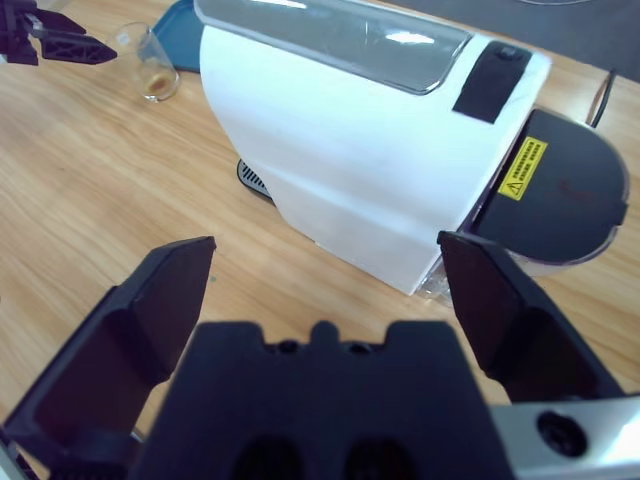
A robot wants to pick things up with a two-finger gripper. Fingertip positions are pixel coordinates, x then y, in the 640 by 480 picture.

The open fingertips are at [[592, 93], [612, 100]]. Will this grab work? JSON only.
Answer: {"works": true}

